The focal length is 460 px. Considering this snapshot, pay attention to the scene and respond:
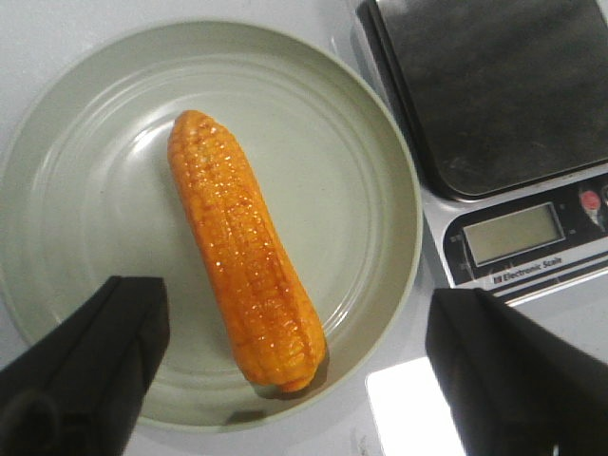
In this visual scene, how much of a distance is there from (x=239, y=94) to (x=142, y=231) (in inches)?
3.56

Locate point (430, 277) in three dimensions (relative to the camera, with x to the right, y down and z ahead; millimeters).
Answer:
(71, 40, 262)

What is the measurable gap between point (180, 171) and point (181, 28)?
8.2 centimetres

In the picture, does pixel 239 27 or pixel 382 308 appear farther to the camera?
pixel 239 27

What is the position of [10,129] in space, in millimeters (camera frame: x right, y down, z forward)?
(-152, -40, 243)

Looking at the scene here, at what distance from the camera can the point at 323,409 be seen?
0.777 ft

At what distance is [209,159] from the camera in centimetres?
21.5

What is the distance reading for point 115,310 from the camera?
0.308 ft

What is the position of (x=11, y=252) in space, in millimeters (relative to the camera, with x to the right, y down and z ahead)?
(-128, 20, 205)

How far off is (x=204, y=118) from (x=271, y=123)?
0.045 meters

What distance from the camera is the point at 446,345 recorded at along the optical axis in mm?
96

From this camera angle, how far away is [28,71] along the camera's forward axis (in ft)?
0.823

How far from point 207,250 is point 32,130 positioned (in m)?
0.099

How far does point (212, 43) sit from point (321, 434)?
211mm

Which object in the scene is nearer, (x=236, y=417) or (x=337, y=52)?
(x=236, y=417)

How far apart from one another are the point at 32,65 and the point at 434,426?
0.286m

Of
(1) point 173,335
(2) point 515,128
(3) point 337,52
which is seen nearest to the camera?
(1) point 173,335

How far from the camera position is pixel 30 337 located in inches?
7.74

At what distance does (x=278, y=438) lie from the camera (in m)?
0.231

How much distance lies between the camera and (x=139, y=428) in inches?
8.68

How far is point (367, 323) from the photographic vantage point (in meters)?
0.228

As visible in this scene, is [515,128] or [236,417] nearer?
[236,417]

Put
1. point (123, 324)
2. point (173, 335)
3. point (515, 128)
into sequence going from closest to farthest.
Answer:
point (123, 324)
point (173, 335)
point (515, 128)
